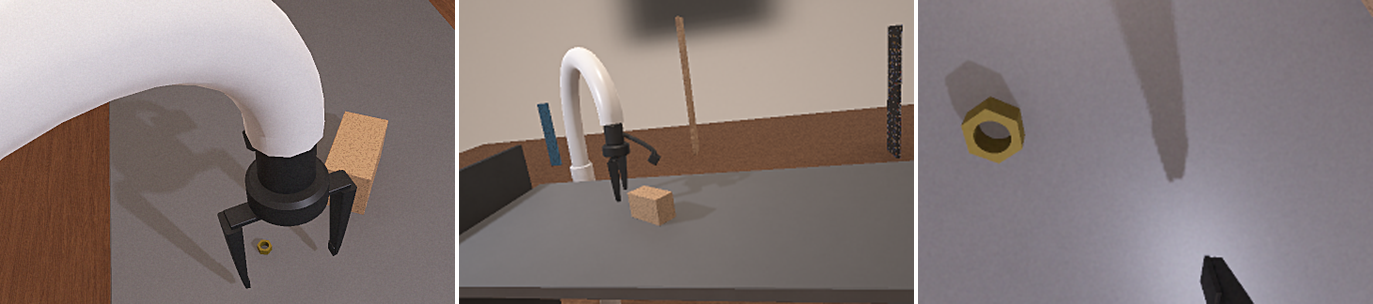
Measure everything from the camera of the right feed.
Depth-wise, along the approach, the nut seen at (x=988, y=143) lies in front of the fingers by 0.5 in.
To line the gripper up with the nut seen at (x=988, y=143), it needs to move 0.7 in to the left.
